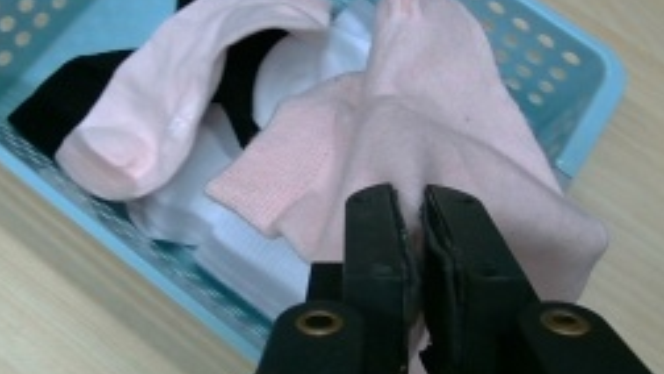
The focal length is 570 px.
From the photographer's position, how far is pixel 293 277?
0.31 m

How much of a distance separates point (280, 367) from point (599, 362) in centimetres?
3.5

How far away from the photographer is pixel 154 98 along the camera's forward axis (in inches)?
12.40

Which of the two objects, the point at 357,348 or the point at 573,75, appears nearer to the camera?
the point at 357,348

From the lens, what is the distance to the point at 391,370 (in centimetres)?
7.8

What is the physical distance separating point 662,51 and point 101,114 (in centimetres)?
34.6

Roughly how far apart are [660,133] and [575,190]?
0.223 ft

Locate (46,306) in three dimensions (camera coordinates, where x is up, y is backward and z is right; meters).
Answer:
(-0.066, -0.317, -0.155)

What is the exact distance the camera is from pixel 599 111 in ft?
0.84

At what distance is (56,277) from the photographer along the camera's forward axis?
32.1cm

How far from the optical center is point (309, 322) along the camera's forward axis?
73 millimetres

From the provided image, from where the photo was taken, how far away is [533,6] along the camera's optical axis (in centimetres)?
27.1

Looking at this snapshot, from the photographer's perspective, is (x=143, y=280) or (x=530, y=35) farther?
(x=143, y=280)

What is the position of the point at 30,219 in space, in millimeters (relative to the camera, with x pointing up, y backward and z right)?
(-19, -329, -170)

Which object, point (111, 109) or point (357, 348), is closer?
point (357, 348)

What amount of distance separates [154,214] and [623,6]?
31.8cm

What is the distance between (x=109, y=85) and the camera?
330 mm

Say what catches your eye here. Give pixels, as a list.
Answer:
- pink sock (433,146)
